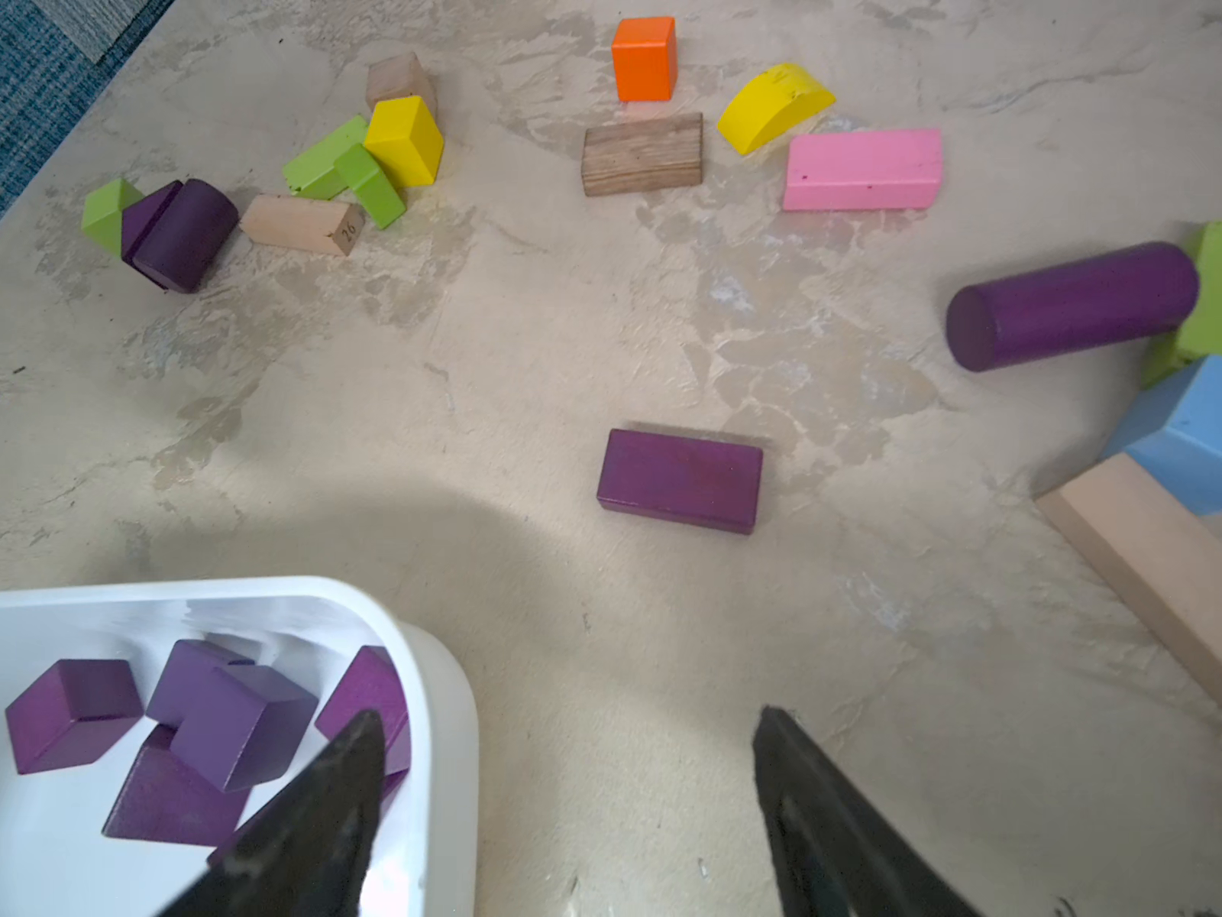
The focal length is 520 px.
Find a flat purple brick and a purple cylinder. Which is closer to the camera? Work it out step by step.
Flat purple brick: pixel (680, 481), depth ~ 19.7 cm
Purple cylinder: pixel (1071, 306), depth ~ 17.2 cm
Comparison: 17.2 < 19.7
Closer: purple cylinder
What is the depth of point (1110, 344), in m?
0.18
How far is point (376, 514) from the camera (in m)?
0.24
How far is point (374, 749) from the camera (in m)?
0.09
